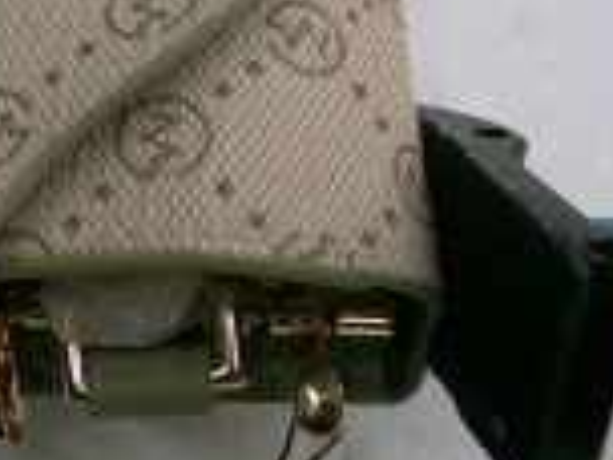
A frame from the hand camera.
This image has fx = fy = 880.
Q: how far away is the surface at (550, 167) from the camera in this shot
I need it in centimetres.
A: ~14.3 cm
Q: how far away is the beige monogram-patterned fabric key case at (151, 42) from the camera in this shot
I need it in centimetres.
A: ~8.4 cm
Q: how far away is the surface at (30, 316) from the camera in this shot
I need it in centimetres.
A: ~8.5 cm
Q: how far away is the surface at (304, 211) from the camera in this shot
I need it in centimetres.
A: ~8.3 cm
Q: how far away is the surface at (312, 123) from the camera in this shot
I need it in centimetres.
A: ~8.7 cm
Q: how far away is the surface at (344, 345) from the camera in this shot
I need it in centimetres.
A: ~9.4 cm
